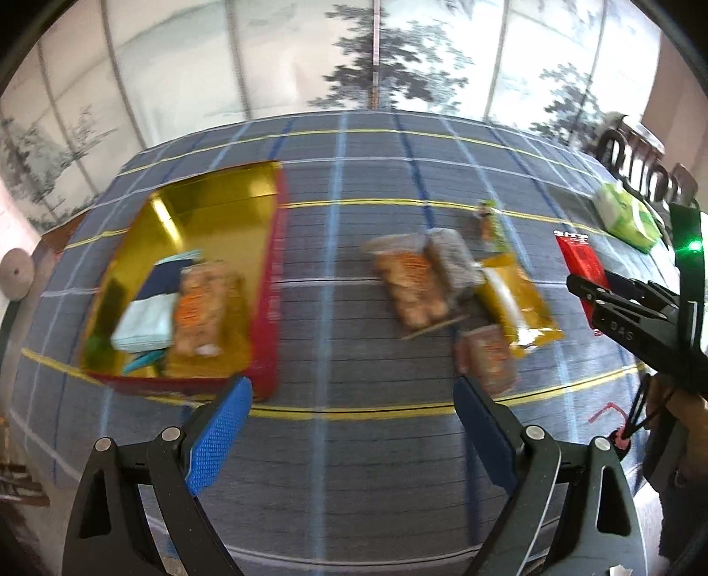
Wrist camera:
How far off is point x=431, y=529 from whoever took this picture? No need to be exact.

12 cm

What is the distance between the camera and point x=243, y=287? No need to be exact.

23 cm

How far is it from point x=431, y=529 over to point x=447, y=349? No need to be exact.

13 cm

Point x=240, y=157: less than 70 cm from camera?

Yes

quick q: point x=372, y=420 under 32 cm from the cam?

Yes

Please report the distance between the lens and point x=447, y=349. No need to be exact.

20 cm

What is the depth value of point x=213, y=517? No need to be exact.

13 cm

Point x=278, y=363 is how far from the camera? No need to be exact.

19 cm

